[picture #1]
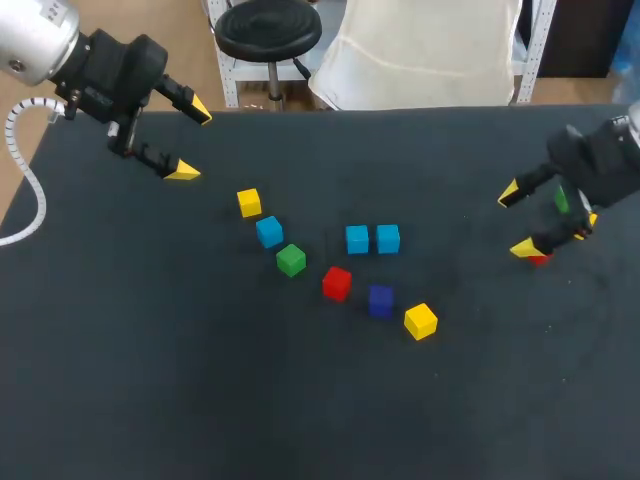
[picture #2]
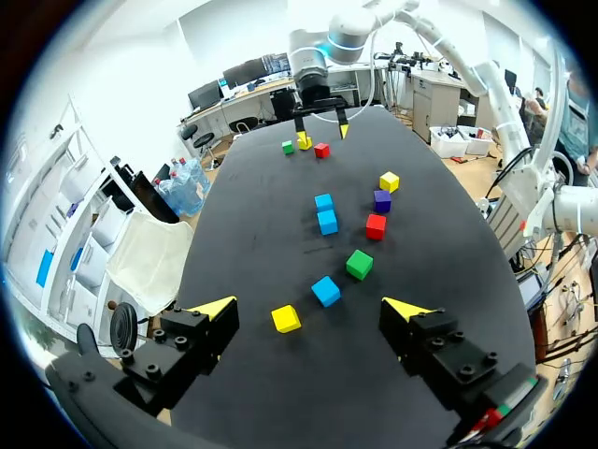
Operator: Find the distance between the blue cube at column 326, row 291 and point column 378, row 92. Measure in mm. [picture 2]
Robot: 2989
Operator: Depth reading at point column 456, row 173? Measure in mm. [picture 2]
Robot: 1390
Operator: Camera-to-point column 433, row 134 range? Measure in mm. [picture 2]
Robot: 1512
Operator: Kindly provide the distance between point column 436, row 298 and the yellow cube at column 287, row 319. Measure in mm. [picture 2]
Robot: 227
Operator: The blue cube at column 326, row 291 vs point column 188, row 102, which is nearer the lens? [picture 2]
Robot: blue cube at column 326, row 291
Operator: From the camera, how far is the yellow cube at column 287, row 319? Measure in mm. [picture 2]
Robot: 251
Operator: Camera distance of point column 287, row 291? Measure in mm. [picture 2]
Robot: 309
